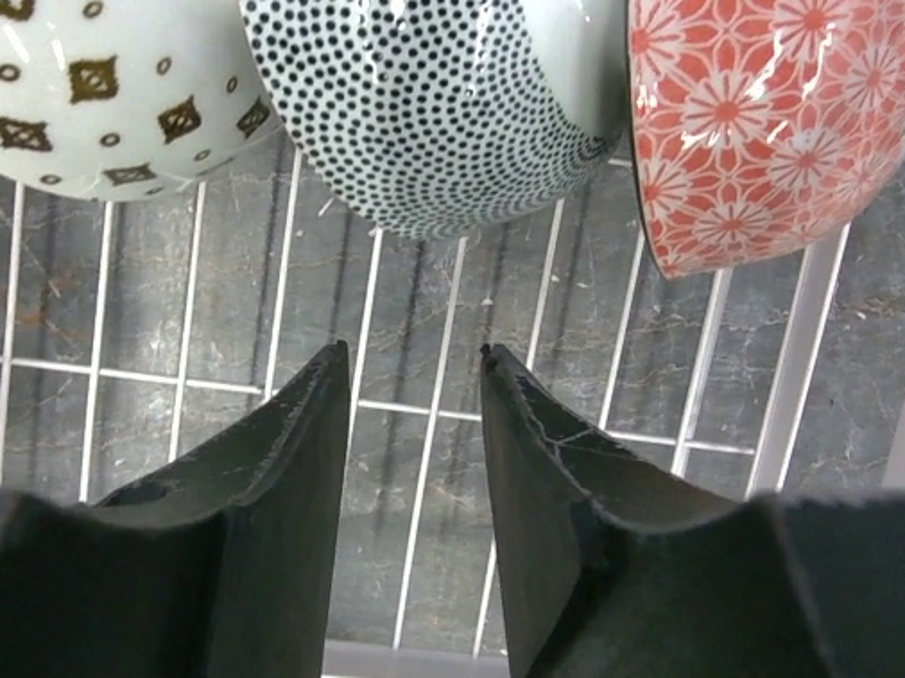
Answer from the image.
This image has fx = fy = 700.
Query: How far forward must the end effector still travel before its fingertips draw level with the white bowl located at (38, 9)?
A) 18 mm
B) 29 mm
Result: B
Query: what's the side-to-side gap from the fingers to the white bowl located at (38, 9)
A) 63 mm to the left
B) 63 mm to the right
Result: A
